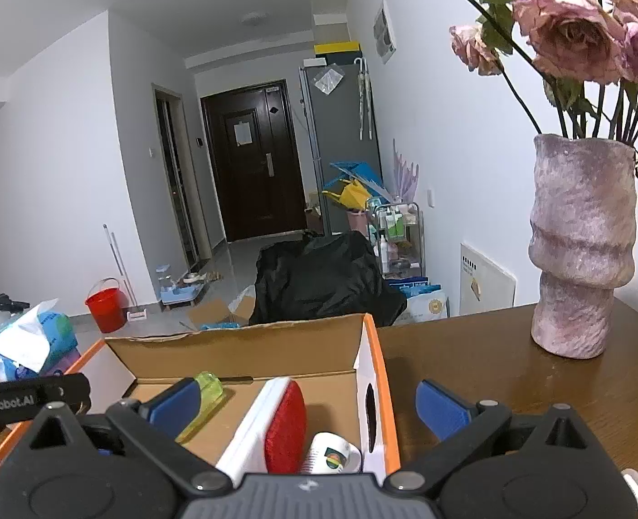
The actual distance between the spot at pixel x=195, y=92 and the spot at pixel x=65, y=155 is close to 2.42 meters.
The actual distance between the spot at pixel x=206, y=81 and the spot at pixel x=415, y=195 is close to 3.64 meters.
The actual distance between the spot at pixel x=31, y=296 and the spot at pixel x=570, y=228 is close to 3.80 meters.
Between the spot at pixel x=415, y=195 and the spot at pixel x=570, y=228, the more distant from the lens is the spot at pixel x=415, y=195.
